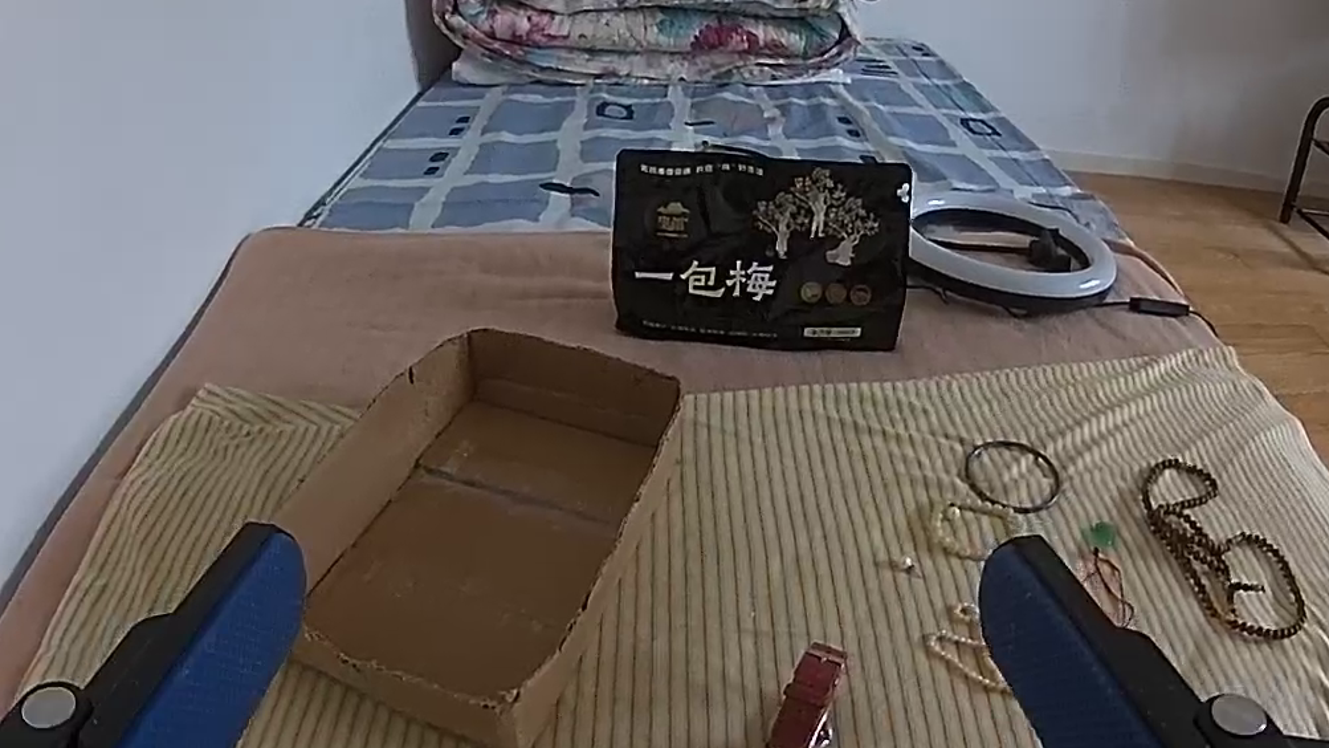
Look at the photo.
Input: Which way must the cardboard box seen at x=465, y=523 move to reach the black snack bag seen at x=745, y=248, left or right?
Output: right
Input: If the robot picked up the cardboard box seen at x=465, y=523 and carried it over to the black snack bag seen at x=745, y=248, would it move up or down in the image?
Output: up
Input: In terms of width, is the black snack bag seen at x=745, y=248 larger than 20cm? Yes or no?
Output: no
